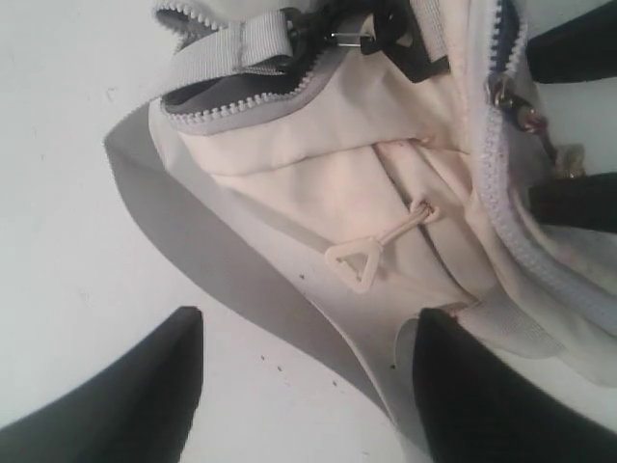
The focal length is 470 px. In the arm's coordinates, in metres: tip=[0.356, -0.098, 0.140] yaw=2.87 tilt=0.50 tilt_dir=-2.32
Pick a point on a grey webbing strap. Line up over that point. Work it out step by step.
Grey webbing strap: at (212, 251)
Going straight down, the gripper lands at: (245, 290)
Offset right in the picture: about -0.017 m
Offset up in the picture: about 0.021 m
Picture right, in the arm's axes = (cos(yaw), sin(yaw)) = (cos(2.87), sin(2.87)) = (-0.963, 0.268)
Picture up, in the arm's axes = (-sin(yaw), cos(yaw)) = (-0.268, -0.963)
Move = offset right * picture right + offset up * picture up = -0.017 * (-0.963, 0.268) + 0.021 * (-0.268, -0.963) = (0.011, -0.025) m
Target = tip + move = (0.356, -0.098) + (0.011, -0.025) = (0.367, -0.123) m
Distance to move = sqrt(0.011^2 + (-0.025)^2) = 0.027 m
Lined up before moving (within 0.02 m)? 0.027 >= 0.02, so no
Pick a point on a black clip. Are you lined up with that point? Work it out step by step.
Black clip: at (386, 39)
Going straight down, the gripper lands at: (245, 290)
Offset right in the picture: about 0.045 m
Offset up in the picture: about 0.107 m
Picture right, in the arm's axes = (cos(yaw), sin(yaw)) = (cos(2.87), sin(2.87)) = (-0.963, 0.268)
Picture up, in the arm's axes = (-sin(yaw), cos(yaw)) = (-0.268, -0.963)
Move = offset right * picture right + offset up * picture up = 0.045 * (-0.963, 0.268) + 0.107 * (-0.268, -0.963) = (-0.072, -0.091) m
Target = tip + move = (0.356, -0.098) + (-0.072, -0.091) = (0.284, -0.189) m
Distance to move = sqrt((-0.072)^2 + (-0.091)^2) = 0.116 m
Lined up (within 0.02 m)? 0.116 >= 0.02, so no
